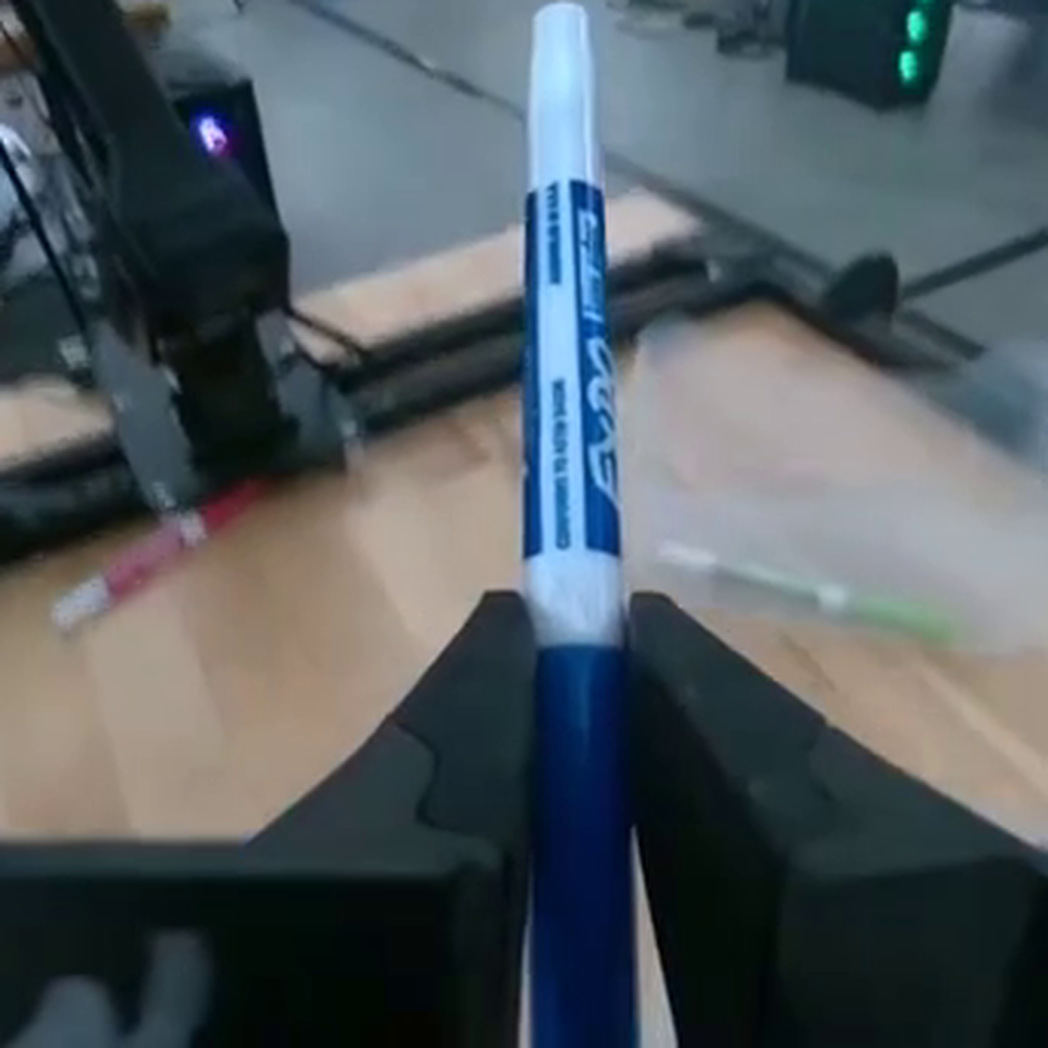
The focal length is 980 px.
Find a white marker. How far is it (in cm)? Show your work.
Location: (557, 407)
Endpoints: (523, 526), (617, 525)
Span in the image = sqrt((617 - 523)**2 + (526 - 525)**2) = 94 px
Physical span ~ 1.1 cm
Distance = focal length * physical span / span in the image = 980 * 1.1 / 94 = 11.5 cm
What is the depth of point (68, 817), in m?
0.409
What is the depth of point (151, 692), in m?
0.461
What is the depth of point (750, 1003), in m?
0.065
